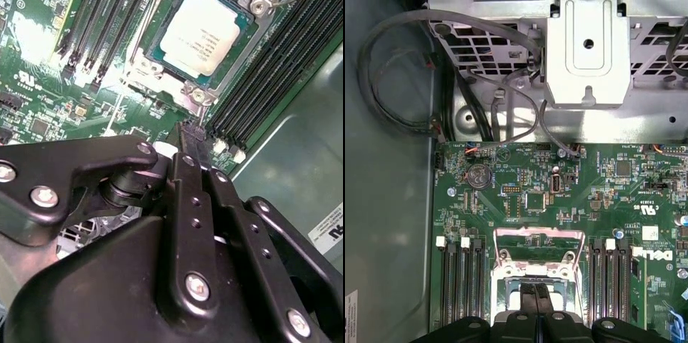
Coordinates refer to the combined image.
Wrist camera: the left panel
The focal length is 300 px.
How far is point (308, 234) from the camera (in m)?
0.172
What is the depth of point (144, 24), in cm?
19.8
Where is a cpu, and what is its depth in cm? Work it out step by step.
Location: (201, 33)
Endpoints: (173, 17), (227, 52)
Span in the image = sqrt((227 - 173)^2 + (52 - 17)^2) = 64 px
Real span: about 4.3 cm
Distance = focal length * real span / span in the image = 300 * 4.3 / 64 = 20.2 cm
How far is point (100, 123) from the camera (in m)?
0.240
